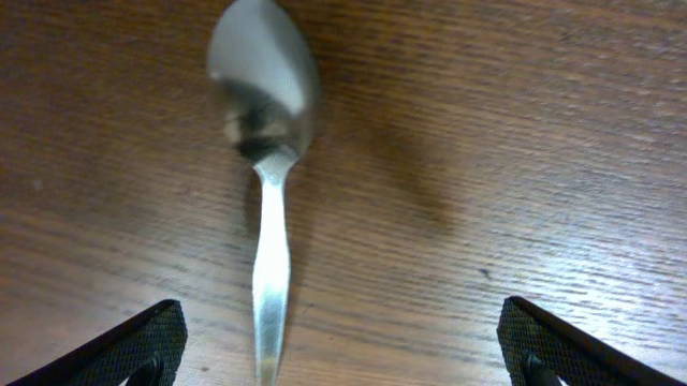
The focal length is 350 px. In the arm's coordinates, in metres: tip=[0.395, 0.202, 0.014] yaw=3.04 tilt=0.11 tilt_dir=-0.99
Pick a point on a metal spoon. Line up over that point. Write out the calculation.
Metal spoon: pixel (261, 63)
Spot straight below the gripper: (346, 269)
Gap right in the picture ~ -0.023 m
Gap up in the picture ~ 0.064 m
Picture right, in the arm's axes = (cos(yaw), sin(yaw)) = (cos(3.04), sin(3.04)) = (-0.995, 0.101)
Picture up, in the arm's axes = (-sin(yaw), cos(yaw)) = (-0.101, -0.995)
Move = gap right * picture right + gap up * picture up = -0.023 * (-0.995, 0.101) + 0.064 * (-0.101, -0.995) = (0.016, -0.066) m
Goal = tip + move = (0.395, 0.202) + (0.016, -0.066) = (0.411, 0.136) m
Distance to move = sqrt(0.016**2 + (-0.066)**2) = 0.068 m
Lined up before the move (within 0.02 m)? 0.068 >= 0.02, so no
